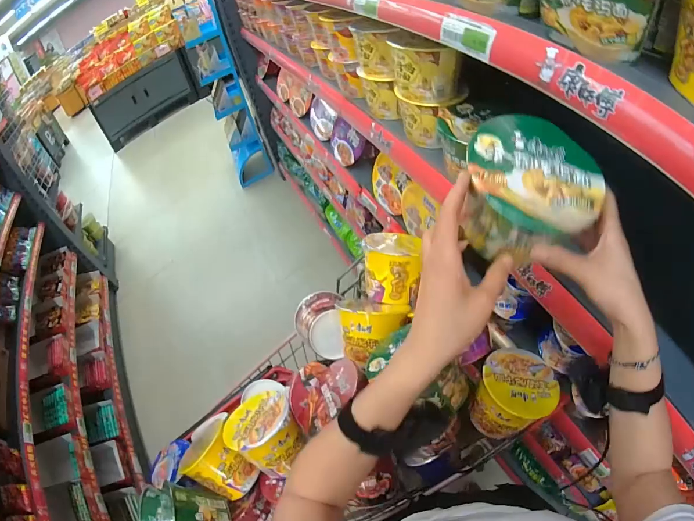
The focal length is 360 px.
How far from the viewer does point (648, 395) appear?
9.08 inches

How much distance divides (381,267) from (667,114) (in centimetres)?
50.3

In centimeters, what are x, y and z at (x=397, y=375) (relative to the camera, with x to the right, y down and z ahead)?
(3.9, 9.3, 27.5)

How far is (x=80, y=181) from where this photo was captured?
2354mm

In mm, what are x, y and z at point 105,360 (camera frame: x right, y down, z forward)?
(-1216, 481, 1428)

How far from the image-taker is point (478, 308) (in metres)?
0.266

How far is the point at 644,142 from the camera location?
0.197 m

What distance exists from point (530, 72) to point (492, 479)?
125.0cm

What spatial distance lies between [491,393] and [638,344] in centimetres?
25.5

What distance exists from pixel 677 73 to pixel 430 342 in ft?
1.088

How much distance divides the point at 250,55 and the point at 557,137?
1537mm

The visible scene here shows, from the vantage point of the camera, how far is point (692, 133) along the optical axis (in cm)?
15.9

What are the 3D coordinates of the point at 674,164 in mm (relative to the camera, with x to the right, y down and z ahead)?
(243, -75, 177)

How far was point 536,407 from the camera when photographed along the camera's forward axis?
43.2cm

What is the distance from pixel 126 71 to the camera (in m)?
2.147

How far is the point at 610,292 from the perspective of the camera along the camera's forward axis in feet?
0.816

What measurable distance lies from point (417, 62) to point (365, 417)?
1.590ft

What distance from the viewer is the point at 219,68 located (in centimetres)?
153.7
